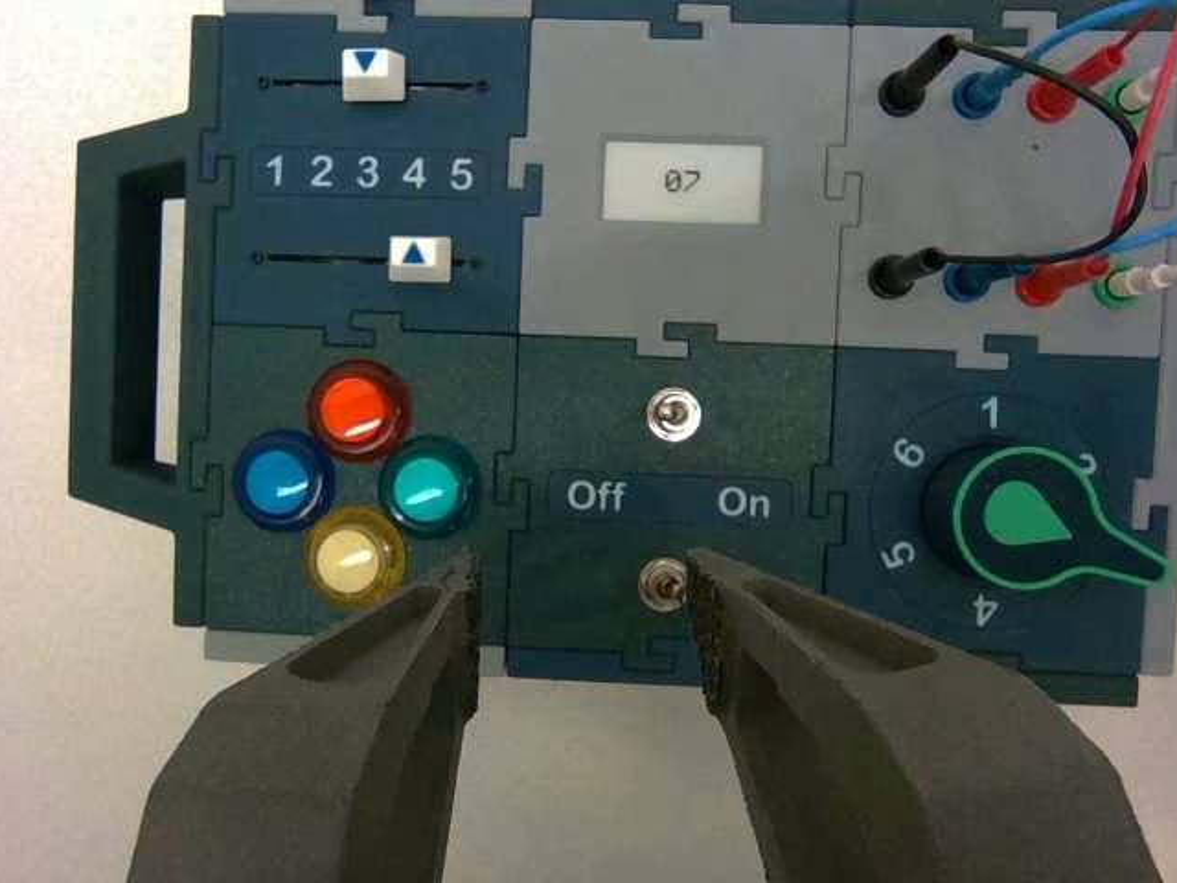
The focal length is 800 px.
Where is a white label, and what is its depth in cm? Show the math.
Location: (674, 183)
Endpoints: (603, 180), (763, 185)
Size in the image = sqrt((763 - 603)**2 + (185 - 180)**2) = 160 px
Physical size ~ 4.7 cm
Depth = focal length * physical size / size in the image = 800 * 4.7 / 160 = 23.5 cm
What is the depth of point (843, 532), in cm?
23.5
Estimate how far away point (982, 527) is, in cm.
21.8
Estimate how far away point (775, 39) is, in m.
0.232
